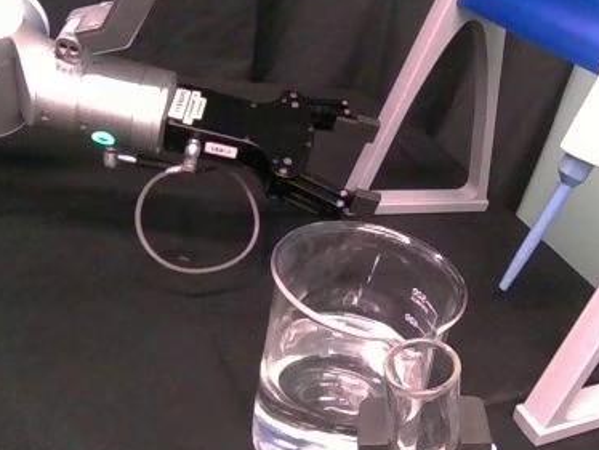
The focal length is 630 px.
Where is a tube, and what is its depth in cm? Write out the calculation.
Location: (423, 367)
Edges: (389, 442), (458, 442)
Size in pixels = 458 - 389 = 69 px
Actual size ≈ 1.5 cm
Depth = focal length · actual size / size in pixels = 630 · 1.5 / 69 = 13.7 cm
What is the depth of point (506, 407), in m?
0.422
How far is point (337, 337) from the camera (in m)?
0.267
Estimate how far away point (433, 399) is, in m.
0.132
